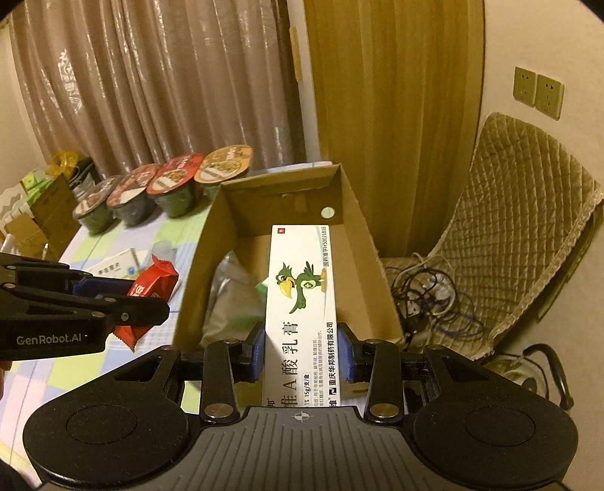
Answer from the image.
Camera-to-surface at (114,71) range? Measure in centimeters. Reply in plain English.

From the lens, the surface at (114,71) is about 102.3 centimeters away.

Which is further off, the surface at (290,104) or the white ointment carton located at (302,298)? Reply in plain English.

Of the two, the surface at (290,104) and the white ointment carton located at (302,298), the farther is the surface at (290,104).

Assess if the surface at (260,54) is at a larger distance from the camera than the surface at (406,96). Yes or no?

yes

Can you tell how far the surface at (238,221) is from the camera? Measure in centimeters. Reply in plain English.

From the viewpoint of this photo, the surface at (238,221) is 52.7 centimeters away.

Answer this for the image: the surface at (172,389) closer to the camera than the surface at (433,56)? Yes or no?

yes

